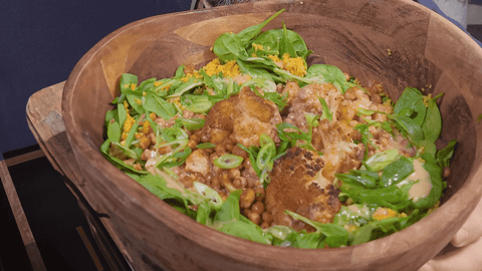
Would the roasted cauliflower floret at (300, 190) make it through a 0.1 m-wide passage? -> Yes.
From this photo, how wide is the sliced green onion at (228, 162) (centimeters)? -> About 1.2 cm.
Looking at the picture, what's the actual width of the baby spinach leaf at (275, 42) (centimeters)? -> About 3.1 cm.
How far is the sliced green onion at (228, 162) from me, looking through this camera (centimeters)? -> About 34.6 cm.
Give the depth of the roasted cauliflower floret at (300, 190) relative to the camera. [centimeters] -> About 31.8 cm.
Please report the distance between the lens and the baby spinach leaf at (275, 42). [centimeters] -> About 45.4 cm.
